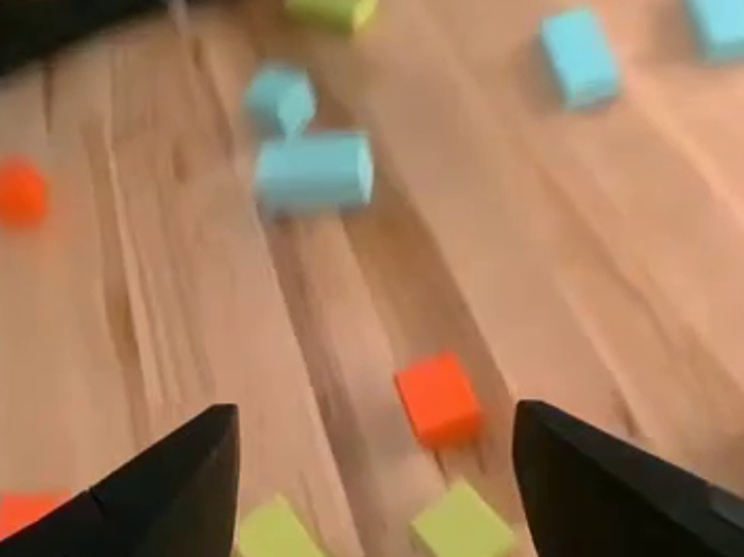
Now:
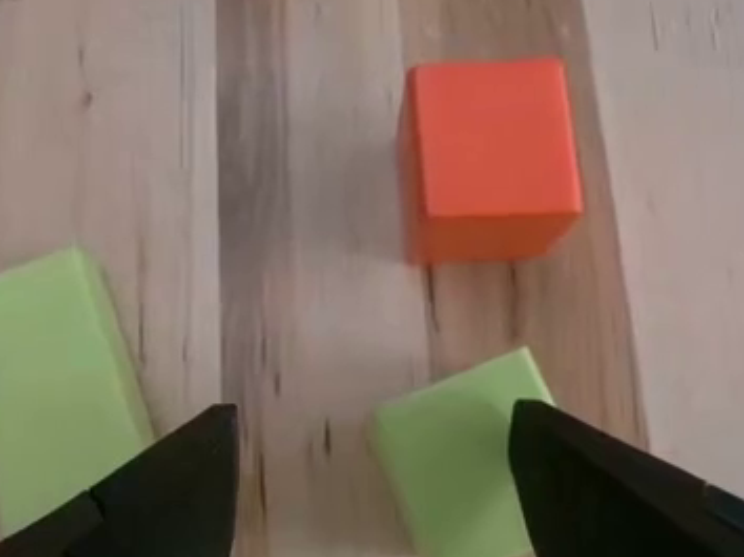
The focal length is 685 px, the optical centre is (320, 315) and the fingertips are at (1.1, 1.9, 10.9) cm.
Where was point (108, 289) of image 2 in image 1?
[297, 512]
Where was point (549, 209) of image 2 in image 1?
[466, 413]
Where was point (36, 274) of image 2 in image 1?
[269, 512]
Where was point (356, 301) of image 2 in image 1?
[406, 479]
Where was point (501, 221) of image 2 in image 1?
[449, 424]
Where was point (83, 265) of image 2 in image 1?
[288, 505]
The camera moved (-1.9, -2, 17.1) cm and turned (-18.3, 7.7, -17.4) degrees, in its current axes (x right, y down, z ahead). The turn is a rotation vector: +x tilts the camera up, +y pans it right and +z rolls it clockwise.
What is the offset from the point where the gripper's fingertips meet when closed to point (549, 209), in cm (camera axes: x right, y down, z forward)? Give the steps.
In image 1: (466, 413)
Lens distortion: small
Corrected for the turn = (466, 413) rotated by (18.3, -7.7, 17.4) degrees = (370, 220)
Parallax in x = 370 - 549 = -179 px
Pixels from centre = 370 - 320 = 50 px
Depth = (focal length * move right - pixels from centre * move ahead) / parallax = (685 * (-1.9) - 50 * 17.1) / (-179) = (-1301.5 - 855) / (-179) = -2156.5 / (-179) = 12.0 cm
Right of the camera = (x - centre x) * depth / focal length = (549 - 320) * 12.0 / 685 = 4.0 cm
Down from the camera = (y - centre y) * depth / focal length = (209 - 315) * 12.0 / 685 = -1.9 cm
From the fingertips = (right, down, depth) - fingertips = (4.0, -1.9, 12.0) - (1.1, 1.9, 10.9) = (2.9, -3.8, 1.1) cm
Would the fingertips close on that exact spot? no
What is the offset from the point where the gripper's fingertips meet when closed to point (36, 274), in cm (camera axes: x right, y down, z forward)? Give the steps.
In image 1: (269, 512)
Lens distortion: small
Corrected for the turn = (269, 512) rotated by (18.3, -7.7, 17.4) degrees = (155, 255)
Parallax in x = 155 - 36 = 119 px
Pixels from centre = 155 - 320 = -165 px
Depth = (focal length * move right - pixels from centre * move ahead) / parallax = (685 * (-1.9) - (-165) * 17.1) / 119 = (-1301.5 - (-2821.5)) / 119 = 1520 / 119 = 12.8 cm
Right of the camera = (x - centre x) * depth / focal length = (36 - 320) * 12.8 / 685 = -5.3 cm
Down from the camera = (y - centre y) * depth / focal length = (274 - 315) * 12.8 / 685 = -0.8 cm
From the fingertips = (right, down, depth) - fingertips = (-5.3, -0.8, 12.8) - (1.1, 1.9, 10.9) = (-6.4, -2.7, 1.9) cm
Would the fingertips close on that exact spot? no
